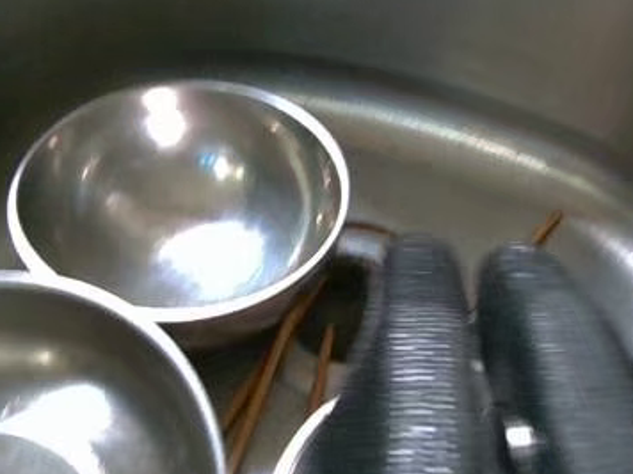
So how far away from us is the point at (27, 460) in this picture? (in centimeters) A rough figure will do. 29 cm
How far is the point at (233, 286) from me, looking through this camera? (in centimeters) A rough figure will do. 35 cm
What's the depth to the point at (123, 167)? (in centimeters) A rough figure will do. 38 cm
What's the 3D distance the point at (54, 151) to the point at (233, 286)? (in centimeters) A rough figure will do. 11 cm
Tell me which of the point at (514, 189) and the point at (301, 279) is more distant from the lens. the point at (514, 189)
